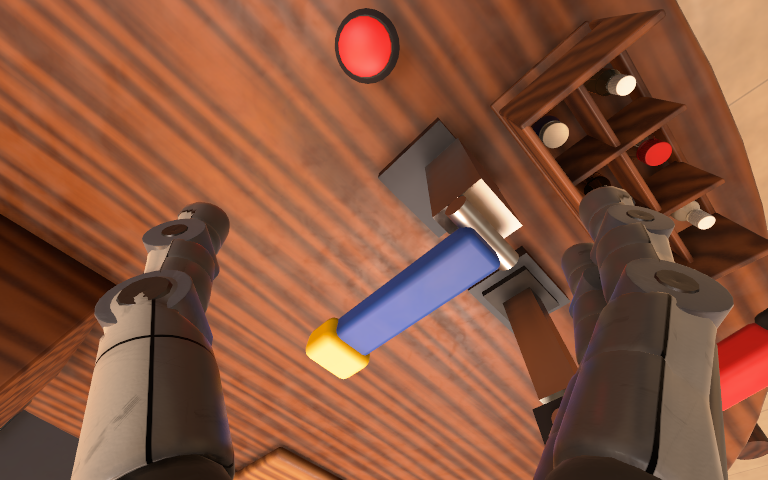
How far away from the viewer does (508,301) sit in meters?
0.530

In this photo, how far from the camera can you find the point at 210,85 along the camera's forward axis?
1.401 ft

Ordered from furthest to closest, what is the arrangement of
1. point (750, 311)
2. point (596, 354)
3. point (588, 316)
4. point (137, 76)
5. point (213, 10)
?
point (750, 311) → point (137, 76) → point (213, 10) → point (588, 316) → point (596, 354)

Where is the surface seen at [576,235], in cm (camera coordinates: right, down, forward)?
(29.6, -0.7, 50.4)

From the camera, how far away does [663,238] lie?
0.283ft

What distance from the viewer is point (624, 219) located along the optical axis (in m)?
0.092

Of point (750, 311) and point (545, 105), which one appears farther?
point (750, 311)

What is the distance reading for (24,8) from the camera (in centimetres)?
39.6

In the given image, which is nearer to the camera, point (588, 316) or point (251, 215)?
point (588, 316)

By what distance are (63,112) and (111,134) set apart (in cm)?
6.4

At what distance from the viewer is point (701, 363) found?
5.2cm

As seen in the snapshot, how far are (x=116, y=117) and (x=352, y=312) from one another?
43.7 centimetres

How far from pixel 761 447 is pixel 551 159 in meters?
1.137

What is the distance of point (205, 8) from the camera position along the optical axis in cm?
38.5

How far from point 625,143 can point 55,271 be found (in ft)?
2.758

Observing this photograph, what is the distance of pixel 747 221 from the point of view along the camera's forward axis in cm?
47.6

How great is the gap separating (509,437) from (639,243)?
0.878 metres

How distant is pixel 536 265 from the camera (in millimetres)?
510

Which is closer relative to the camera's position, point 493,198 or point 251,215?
point 493,198

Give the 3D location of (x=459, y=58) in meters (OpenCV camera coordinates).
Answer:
(0.091, -0.219, 0.395)

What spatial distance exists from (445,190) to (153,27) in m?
0.405

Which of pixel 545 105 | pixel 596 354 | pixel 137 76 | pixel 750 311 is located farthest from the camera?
pixel 750 311

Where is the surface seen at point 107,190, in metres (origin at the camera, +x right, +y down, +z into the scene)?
(-0.433, -0.077, 0.513)
